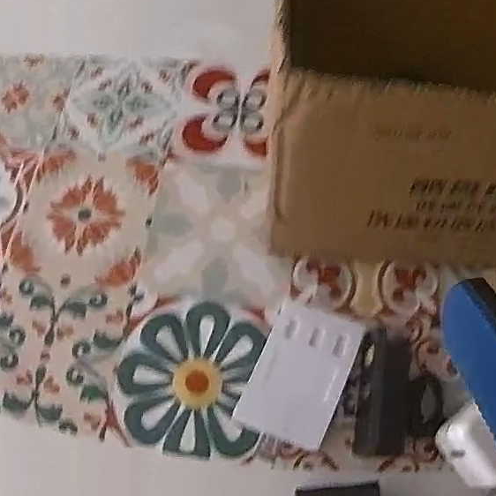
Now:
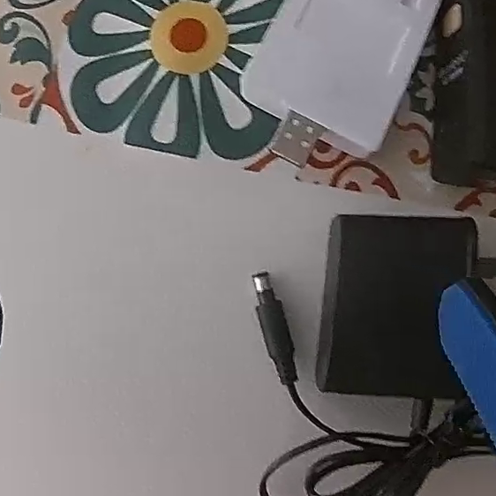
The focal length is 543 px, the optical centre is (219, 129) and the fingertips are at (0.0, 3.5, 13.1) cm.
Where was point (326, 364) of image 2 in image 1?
out of view
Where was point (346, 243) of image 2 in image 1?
out of view
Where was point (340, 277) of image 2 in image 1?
out of view
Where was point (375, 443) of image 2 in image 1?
out of view
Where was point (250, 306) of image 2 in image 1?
out of view
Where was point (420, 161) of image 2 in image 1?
[351, 445]
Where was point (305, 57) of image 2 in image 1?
[272, 398]
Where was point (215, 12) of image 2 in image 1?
[213, 366]
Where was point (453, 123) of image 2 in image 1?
[365, 424]
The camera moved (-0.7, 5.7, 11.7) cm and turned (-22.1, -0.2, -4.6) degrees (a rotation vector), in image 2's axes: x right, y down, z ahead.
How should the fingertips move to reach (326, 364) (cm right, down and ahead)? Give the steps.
Match in image 1: out of view, so can't triangulate
Estimated depth ≈ 13.4 cm
Right of the camera ≈ 2.9 cm
Down from the camera ≈ 6.3 cm
From the fingertips = (right, down, depth) - fingertips = (2.9, 6.3, 13.4) - (0.0, 3.5, 13.1) = (2.9, 2.8, 0.3) cm
Is that point where the fingertips would close? no
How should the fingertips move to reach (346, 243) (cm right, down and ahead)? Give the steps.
Match in image 1: out of view, so can't triangulate
Estimated depth ≈ 14.2 cm
Right of the camera = (x - centre x) · depth / focal length = (346 - 219) · 14.2 / 543 = 3.3 cm
Down from the camera = (y - centre y) · depth / focal length = (243 - 129) · 14.2 / 543 = 3.0 cm
From the fingertips = (right, down, depth) - fingertips = (3.3, 3.0, 14.2) - (0.0, 3.5, 13.1) = (3.3, -0.5, 1.1) cm
Is that point where the fingertips would close? maybe
